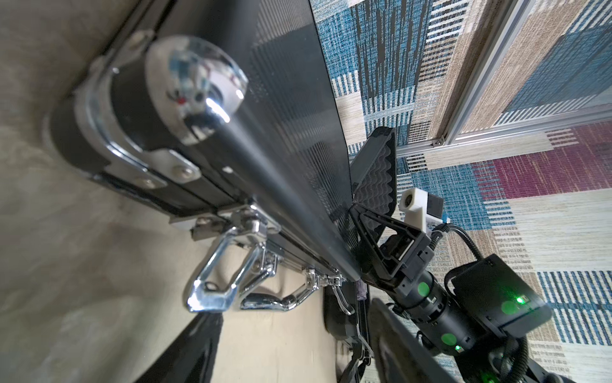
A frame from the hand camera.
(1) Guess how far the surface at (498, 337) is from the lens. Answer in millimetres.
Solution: 236mm
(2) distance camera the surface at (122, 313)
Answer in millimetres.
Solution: 78mm
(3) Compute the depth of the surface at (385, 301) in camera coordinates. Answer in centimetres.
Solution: 61.5cm
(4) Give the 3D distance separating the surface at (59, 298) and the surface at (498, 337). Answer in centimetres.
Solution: 36.3cm
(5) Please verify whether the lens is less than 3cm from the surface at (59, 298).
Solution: no
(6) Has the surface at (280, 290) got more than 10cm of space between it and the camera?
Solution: yes
